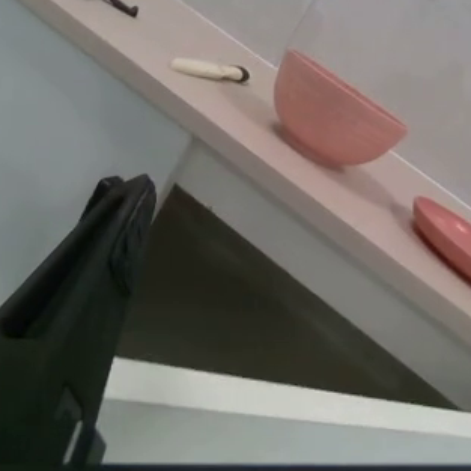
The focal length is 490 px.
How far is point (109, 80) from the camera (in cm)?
40.5
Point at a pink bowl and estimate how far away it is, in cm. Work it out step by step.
Location: (339, 128)
Edges: (276, 85), (378, 156)
Size in the image = √((378 − 276)² + (156 − 85)²) = 124 px
True size ≈ 11.5 cm
Depth = focal length × true size / size in the image = 490 × 11.5 / 124 = 45.4 cm
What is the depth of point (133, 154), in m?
0.41
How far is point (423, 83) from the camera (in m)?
0.84
